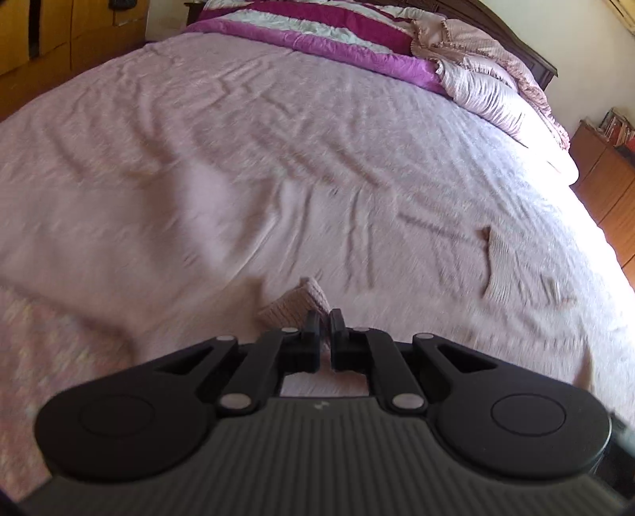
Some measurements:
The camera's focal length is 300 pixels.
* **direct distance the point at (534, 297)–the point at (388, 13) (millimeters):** 1687
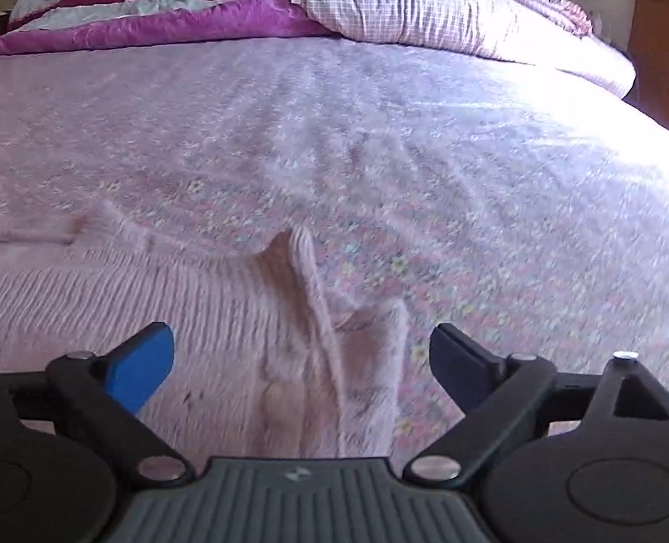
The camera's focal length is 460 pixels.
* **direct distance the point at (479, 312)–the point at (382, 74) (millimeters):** 594
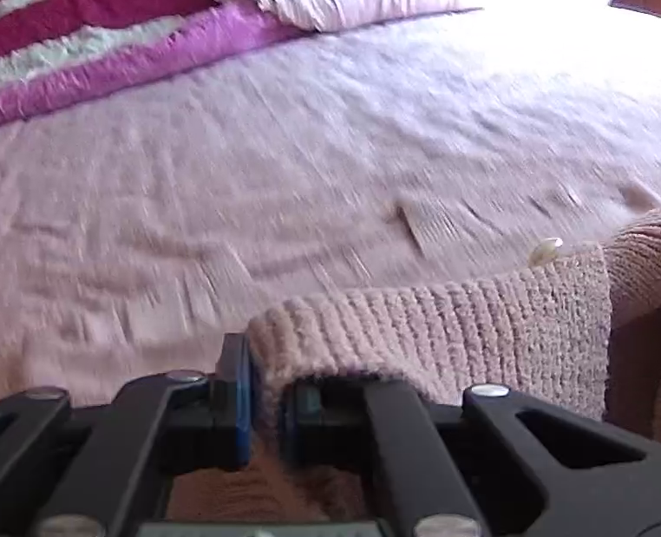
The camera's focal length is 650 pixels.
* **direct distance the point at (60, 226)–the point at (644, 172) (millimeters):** 595
